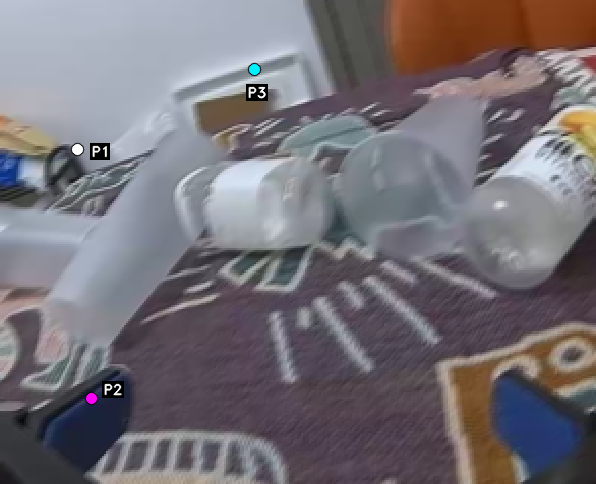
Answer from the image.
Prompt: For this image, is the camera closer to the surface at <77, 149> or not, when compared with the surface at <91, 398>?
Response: nope

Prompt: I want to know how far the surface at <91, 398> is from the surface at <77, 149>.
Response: ~210.1 centimetres

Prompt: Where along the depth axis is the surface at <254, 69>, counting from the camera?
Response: ~182.5 centimetres

